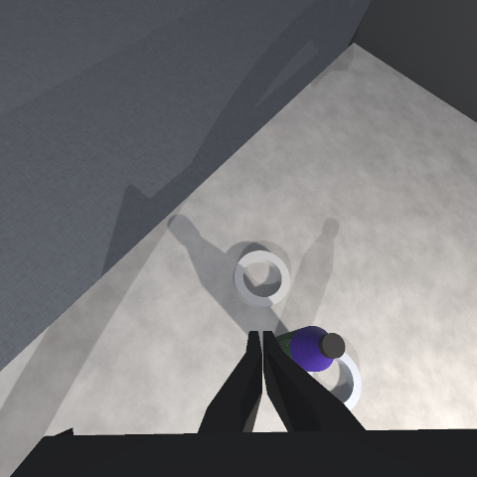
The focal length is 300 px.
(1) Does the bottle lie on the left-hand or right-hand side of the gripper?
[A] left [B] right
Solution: B
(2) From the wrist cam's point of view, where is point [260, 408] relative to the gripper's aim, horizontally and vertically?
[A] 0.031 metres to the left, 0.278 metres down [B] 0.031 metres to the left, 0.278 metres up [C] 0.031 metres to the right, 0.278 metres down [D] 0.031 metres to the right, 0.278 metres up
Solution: C
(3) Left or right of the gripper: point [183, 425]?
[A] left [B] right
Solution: A
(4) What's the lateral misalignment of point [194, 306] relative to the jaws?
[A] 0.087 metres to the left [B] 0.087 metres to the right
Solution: A
